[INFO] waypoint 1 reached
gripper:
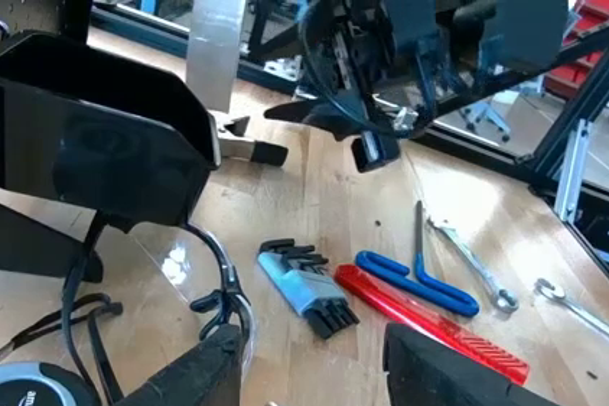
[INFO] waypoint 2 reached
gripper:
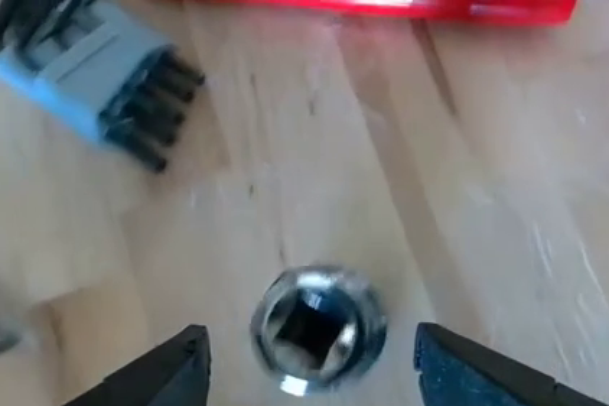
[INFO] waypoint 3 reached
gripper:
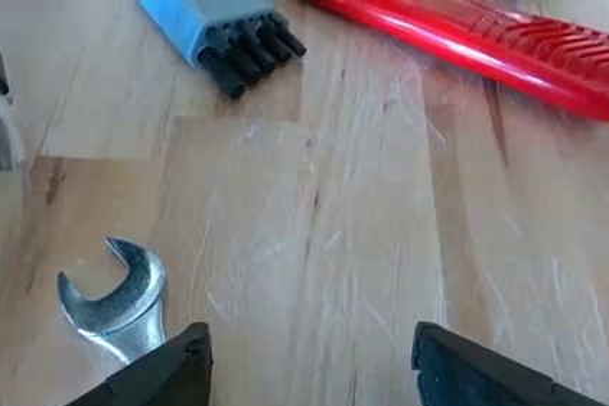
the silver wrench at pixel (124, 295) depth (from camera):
12.8 cm
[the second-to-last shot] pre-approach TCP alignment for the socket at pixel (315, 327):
0.3 cm left and 1.5 cm up
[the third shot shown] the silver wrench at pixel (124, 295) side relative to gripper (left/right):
left
